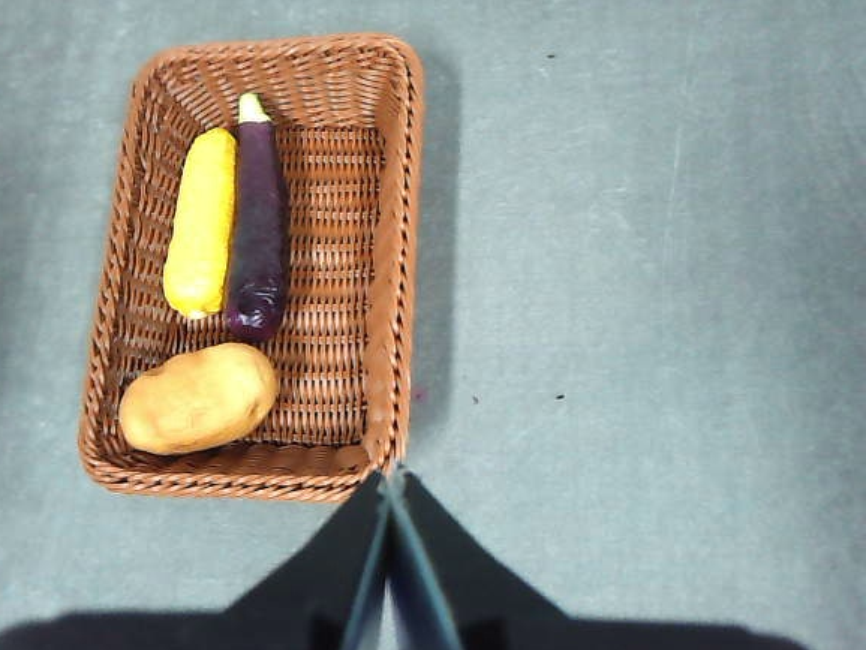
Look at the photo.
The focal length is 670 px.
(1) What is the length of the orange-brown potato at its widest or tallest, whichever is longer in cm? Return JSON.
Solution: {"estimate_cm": 9.2}
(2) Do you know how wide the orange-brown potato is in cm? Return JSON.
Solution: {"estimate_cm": 5.7}
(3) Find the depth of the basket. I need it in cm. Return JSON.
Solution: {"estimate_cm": 40.1}
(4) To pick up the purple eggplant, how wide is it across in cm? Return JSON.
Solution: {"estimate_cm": 3.3}
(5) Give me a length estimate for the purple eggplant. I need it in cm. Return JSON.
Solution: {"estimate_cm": 15.0}
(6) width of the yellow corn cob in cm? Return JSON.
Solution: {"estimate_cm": 3.7}
